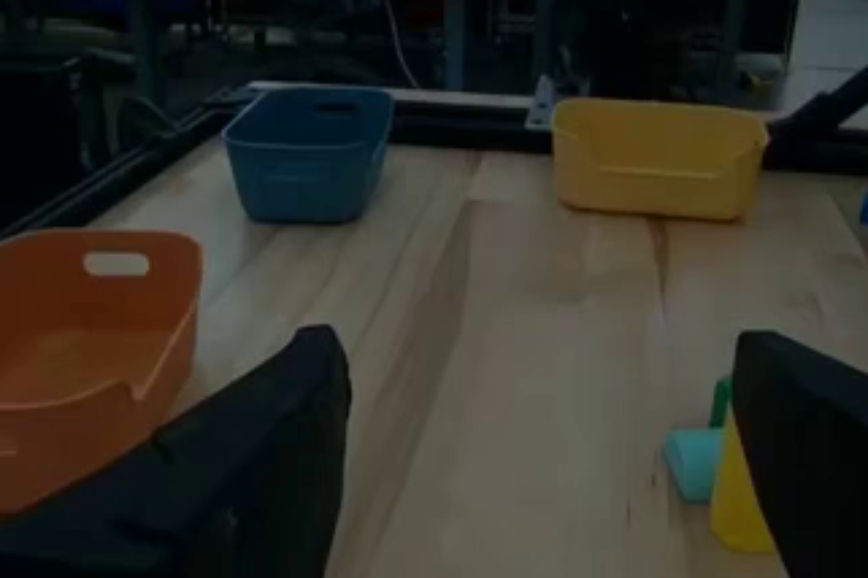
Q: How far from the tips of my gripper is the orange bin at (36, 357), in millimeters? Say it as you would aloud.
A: three hundred ninety-two millimetres
